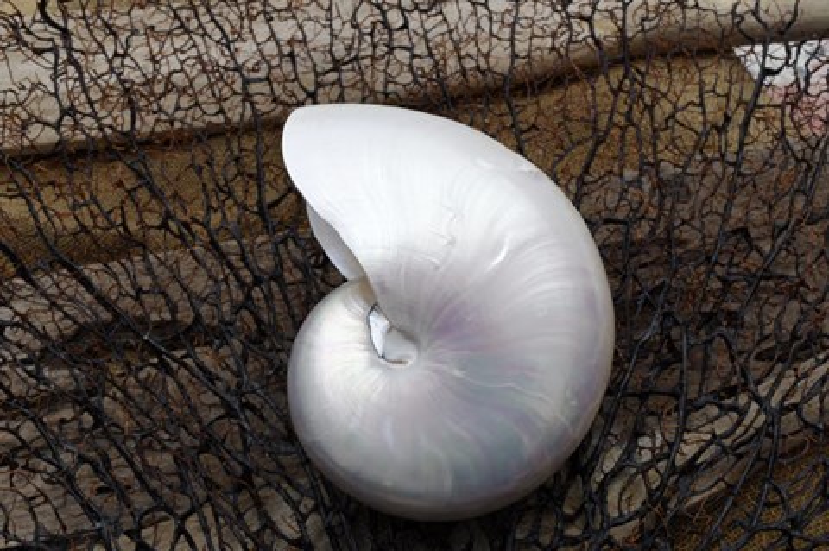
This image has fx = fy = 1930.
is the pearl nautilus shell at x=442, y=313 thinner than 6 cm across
Nope

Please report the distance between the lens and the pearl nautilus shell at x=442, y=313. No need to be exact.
65 cm

